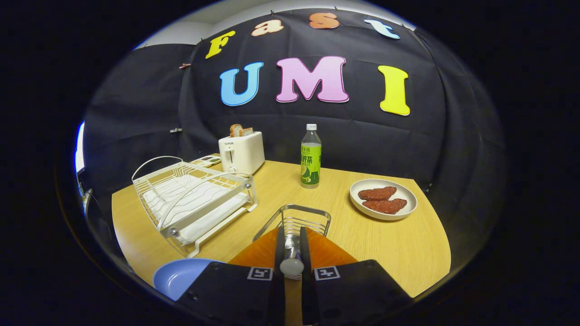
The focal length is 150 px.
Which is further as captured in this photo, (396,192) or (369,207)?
(396,192)

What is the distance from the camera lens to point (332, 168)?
67.6 centimetres

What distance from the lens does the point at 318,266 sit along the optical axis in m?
0.072

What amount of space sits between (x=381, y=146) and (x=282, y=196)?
0.503 metres

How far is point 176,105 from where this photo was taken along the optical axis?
29.09 inches

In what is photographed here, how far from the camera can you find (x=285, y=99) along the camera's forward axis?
616 mm

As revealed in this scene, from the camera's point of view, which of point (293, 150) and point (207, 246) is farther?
point (293, 150)

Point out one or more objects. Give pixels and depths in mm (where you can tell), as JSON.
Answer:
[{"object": "white plate", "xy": [383, 199], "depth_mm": 329}, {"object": "wooden table", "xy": [408, 249]}, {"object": "white wire dish rack", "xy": [195, 199]}, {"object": "blue plate", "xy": [174, 277]}, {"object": "wire basket", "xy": [297, 209]}, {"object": "spoon", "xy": [291, 263], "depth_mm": 74}]

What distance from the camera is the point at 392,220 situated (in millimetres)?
262

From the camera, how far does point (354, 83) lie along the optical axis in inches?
20.02

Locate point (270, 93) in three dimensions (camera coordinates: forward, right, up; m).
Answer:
(0.627, -0.115, 0.419)

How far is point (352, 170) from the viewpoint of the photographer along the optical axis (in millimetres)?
653

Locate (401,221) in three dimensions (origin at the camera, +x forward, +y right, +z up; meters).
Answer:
(0.252, 0.244, -0.137)

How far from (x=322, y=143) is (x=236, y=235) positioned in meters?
0.545

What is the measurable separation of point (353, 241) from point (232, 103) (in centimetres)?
86.9

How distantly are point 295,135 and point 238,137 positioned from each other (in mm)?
287

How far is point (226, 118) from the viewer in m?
0.747

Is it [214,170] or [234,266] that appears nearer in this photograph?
[234,266]
